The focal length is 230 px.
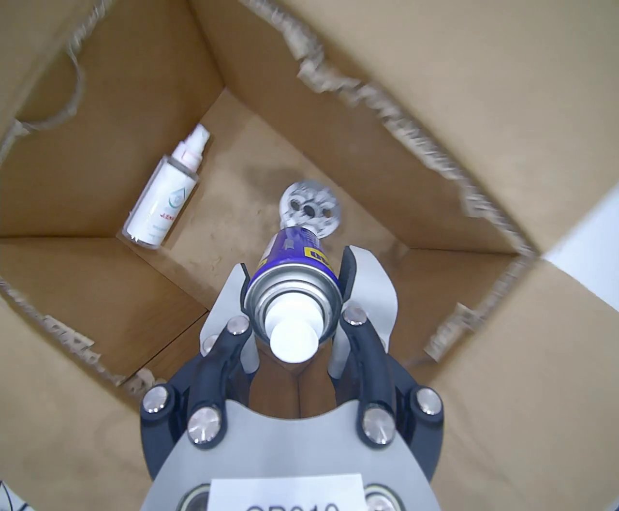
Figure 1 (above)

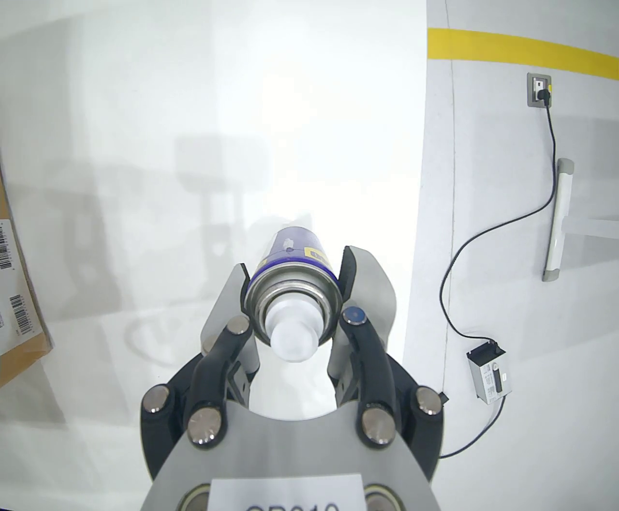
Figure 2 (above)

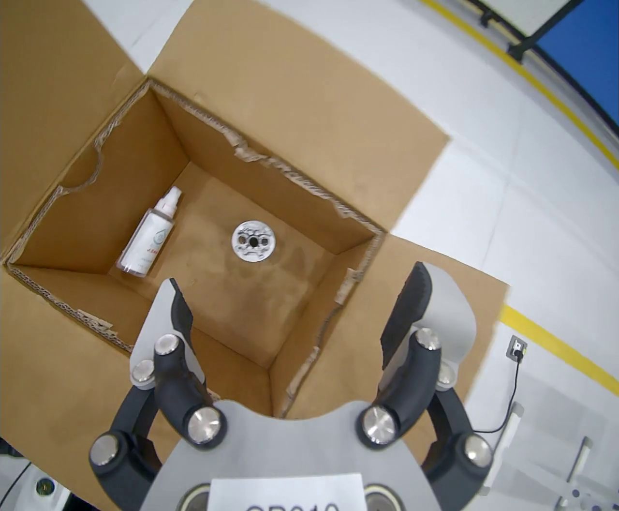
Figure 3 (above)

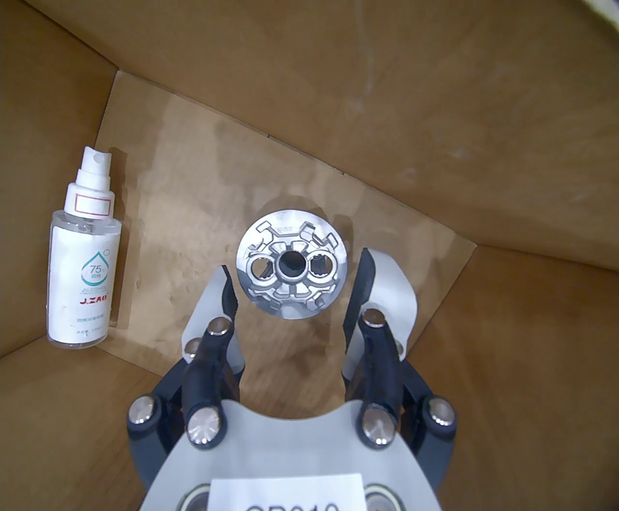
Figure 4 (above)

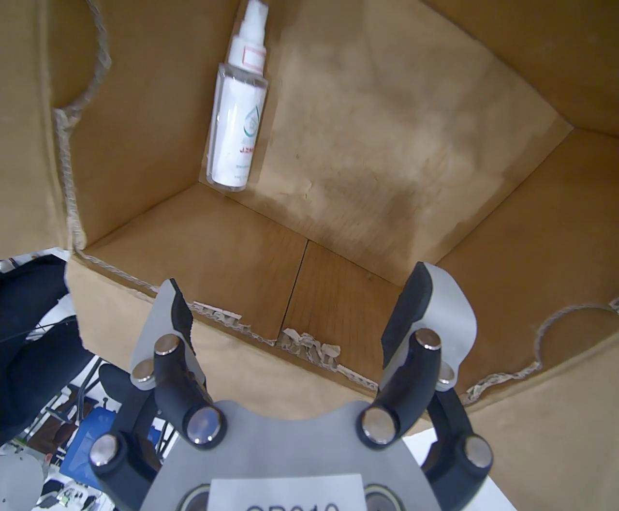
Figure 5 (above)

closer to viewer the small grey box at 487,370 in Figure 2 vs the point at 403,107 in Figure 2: The point at 403,107 in Figure 2.
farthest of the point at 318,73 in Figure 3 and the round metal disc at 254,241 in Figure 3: The round metal disc at 254,241 in Figure 3.
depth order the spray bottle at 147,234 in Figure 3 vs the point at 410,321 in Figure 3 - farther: The spray bottle at 147,234 in Figure 3.
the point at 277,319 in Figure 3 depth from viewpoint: 36.3 cm.
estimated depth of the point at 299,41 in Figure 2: 16.5 cm.
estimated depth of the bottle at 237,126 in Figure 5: 19.5 cm.
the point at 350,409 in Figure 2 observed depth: 6.2 cm.
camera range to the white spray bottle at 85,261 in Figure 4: 14.9 cm.
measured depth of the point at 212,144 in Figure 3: 27.8 cm.
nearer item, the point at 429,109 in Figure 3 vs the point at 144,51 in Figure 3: The point at 144,51 in Figure 3.
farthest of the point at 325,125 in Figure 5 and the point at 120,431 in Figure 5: The point at 325,125 in Figure 5.
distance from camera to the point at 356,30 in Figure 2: 16.6 cm.
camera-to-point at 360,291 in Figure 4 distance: 10.1 cm.
